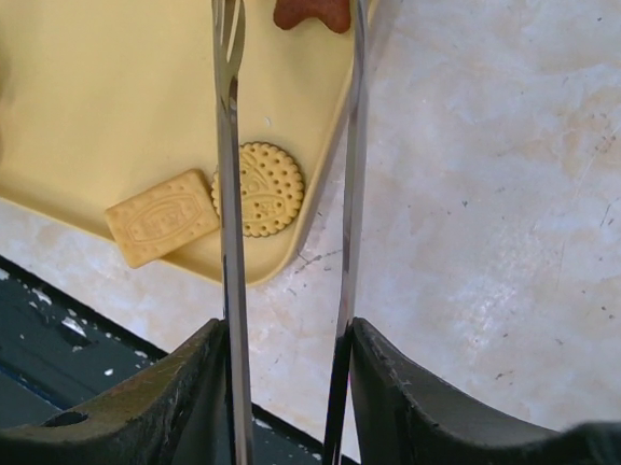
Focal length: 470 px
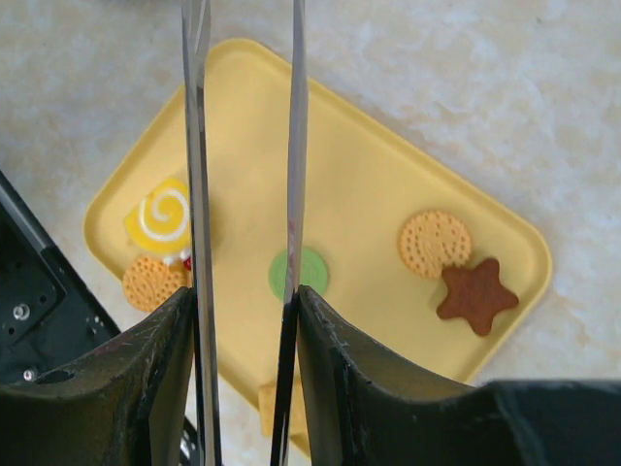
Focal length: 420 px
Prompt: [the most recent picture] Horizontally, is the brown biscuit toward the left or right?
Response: right

